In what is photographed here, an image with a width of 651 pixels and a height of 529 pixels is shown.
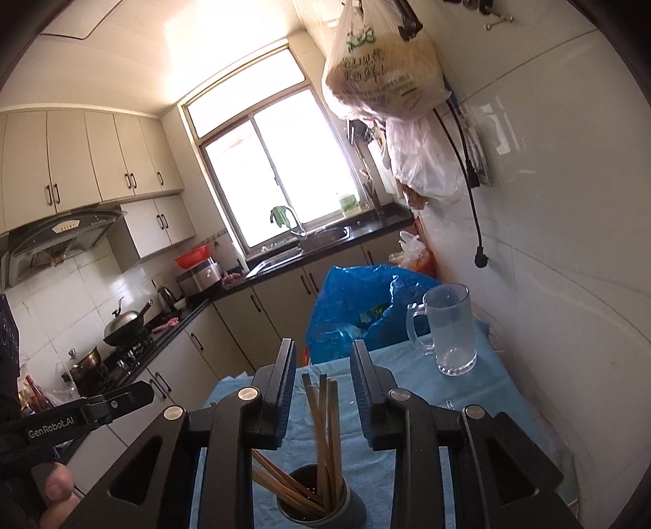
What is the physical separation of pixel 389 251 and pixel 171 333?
1333 mm

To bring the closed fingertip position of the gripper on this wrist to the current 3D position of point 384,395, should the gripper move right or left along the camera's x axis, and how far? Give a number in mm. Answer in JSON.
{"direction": "right", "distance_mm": 21}

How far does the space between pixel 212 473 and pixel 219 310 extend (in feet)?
5.850

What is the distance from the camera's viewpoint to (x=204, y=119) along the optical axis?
5.811 ft

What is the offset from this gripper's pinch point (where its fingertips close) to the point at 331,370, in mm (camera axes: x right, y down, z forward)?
(24, 166, 418)

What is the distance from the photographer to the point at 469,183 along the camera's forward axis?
425 mm

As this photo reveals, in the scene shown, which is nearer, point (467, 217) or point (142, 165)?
point (467, 217)

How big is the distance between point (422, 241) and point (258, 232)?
144.1cm

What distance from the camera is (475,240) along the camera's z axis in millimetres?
571

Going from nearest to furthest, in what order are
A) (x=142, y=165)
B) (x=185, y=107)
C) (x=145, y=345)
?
(x=145, y=345) < (x=142, y=165) < (x=185, y=107)

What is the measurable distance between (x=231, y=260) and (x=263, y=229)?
15.50 inches

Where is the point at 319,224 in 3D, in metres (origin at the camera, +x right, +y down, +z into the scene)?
(-0.015, -0.471, 2.015)

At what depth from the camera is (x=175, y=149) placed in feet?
5.858

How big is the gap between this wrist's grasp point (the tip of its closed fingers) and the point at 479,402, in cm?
33.8

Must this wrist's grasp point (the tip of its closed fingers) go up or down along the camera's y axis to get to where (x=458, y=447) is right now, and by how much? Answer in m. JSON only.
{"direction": "down", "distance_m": 0.017}

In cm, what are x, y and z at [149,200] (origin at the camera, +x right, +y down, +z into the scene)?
(-134.5, -64.0, 154.8)

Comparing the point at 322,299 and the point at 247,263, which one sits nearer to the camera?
the point at 322,299

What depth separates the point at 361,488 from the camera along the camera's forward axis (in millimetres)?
258

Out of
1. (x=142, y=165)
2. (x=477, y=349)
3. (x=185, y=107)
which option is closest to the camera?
(x=477, y=349)

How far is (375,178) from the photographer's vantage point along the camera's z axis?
164.1 cm

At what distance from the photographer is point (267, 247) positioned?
2.134 metres

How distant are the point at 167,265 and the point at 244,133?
1.352m

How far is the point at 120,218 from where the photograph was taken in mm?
1135

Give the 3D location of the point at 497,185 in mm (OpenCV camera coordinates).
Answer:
(332, -182, 358)

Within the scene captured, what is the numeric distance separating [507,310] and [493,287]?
0.269 feet

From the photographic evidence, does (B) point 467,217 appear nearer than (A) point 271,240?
Yes

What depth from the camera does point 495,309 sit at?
0.555m
